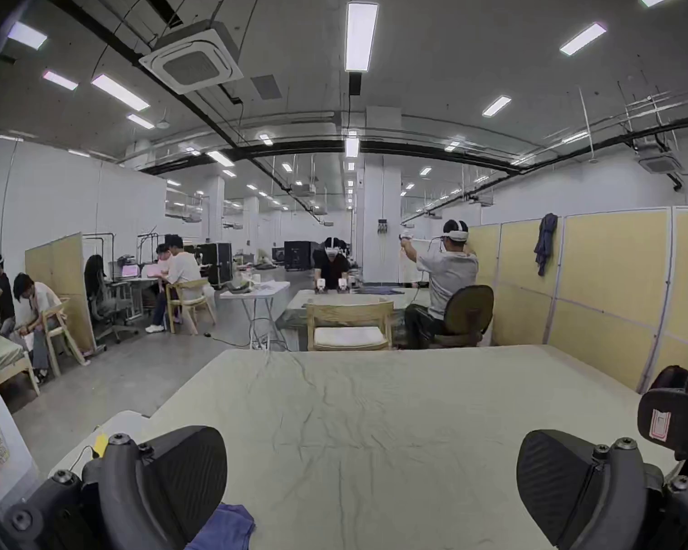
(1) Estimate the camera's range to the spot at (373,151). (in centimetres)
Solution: Approximately 604.8 cm
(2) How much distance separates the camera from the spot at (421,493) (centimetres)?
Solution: Approximately 42.9 cm
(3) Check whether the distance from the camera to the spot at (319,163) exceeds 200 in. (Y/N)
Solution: Y
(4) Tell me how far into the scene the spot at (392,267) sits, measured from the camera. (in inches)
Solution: Approximately 269.6 in
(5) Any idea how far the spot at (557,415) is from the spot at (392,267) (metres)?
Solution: Approximately 6.314 m
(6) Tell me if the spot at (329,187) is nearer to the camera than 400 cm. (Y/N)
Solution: N
